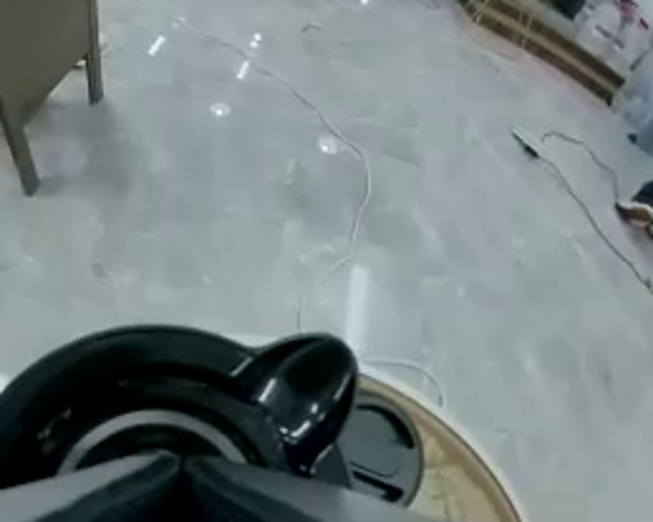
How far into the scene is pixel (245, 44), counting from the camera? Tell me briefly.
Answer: It's roughly 147.8 cm from the lens.
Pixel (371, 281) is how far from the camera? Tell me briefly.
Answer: It's 103.4 cm away.
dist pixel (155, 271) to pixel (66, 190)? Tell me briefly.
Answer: Estimated: 34.7 cm.
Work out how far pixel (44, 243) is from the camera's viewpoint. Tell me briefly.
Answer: It's 71.6 cm away.
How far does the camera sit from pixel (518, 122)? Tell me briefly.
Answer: 200.6 cm, roughly.
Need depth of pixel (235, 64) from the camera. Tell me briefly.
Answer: It's about 136.5 cm away.
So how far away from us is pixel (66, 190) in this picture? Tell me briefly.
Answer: Close to 81.0 cm.
